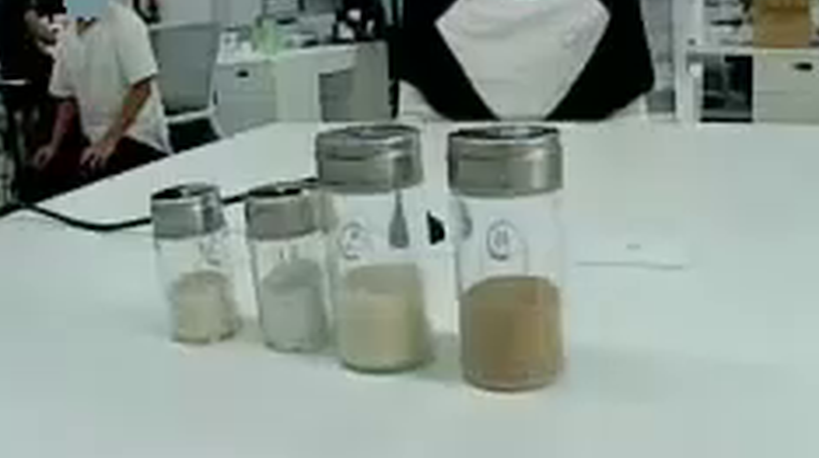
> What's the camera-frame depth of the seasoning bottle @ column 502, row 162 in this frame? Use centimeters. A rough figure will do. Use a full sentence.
The seasoning bottle @ column 502, row 162 is at a depth of 32cm.
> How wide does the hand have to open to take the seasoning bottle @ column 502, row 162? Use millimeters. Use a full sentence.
The true width of the seasoning bottle @ column 502, row 162 is 49mm.
